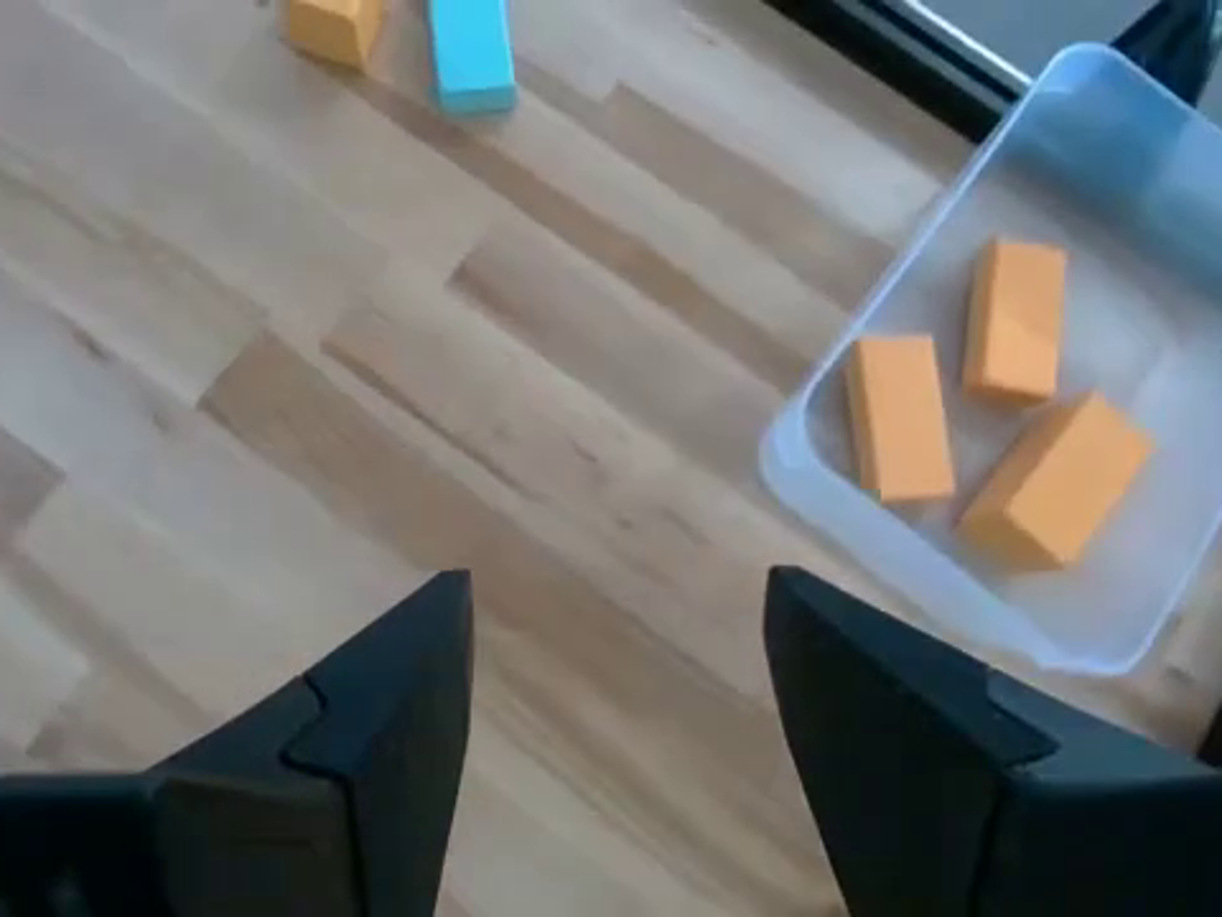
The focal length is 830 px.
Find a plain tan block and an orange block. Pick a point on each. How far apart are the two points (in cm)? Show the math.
Plain tan block: at (1019, 291), depth ≈ 31.6 cm
Orange block: at (1057, 482), depth ≈ 29.0 cm
Offset in the image plane ≈ 7.3 cm
Depth offset = 31.6 − 29.0 = 2.6 cm
Distance = √(offset in the image plane² + depth offset²) = √(7.3² + 2.6²) = 7.7 cm
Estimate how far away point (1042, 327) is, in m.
0.314
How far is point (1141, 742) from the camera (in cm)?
6.2
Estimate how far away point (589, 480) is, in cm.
30.6
